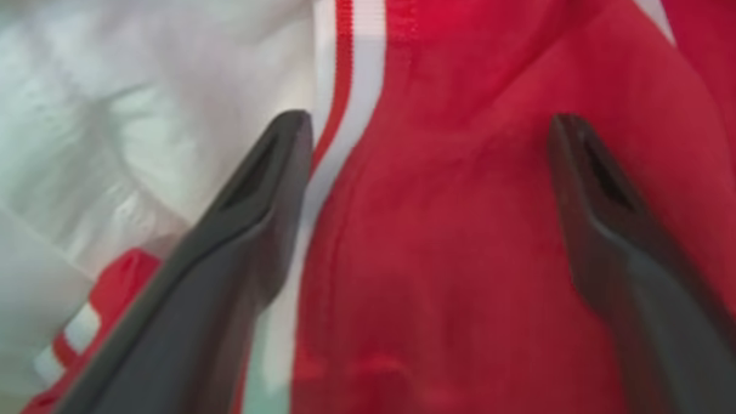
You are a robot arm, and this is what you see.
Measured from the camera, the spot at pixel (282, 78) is 114 millimeters away.
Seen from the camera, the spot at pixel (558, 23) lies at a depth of 108 millimeters.
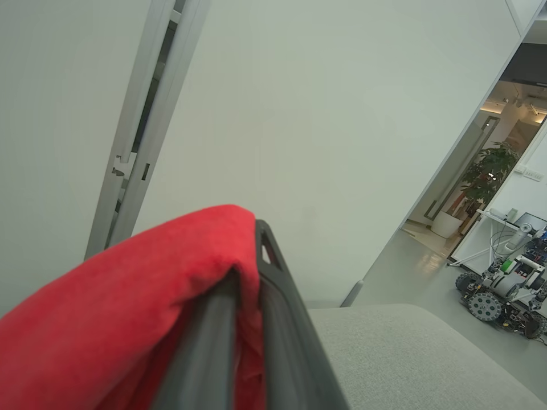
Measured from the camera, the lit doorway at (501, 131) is 3866 millimeters away.
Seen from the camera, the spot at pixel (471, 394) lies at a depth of 552 millimeters.
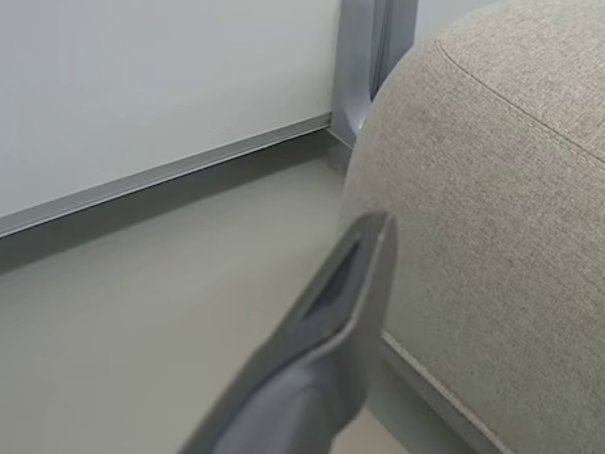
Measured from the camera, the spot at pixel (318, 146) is 841 millimeters away.
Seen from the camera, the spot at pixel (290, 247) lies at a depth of 712 millimeters.
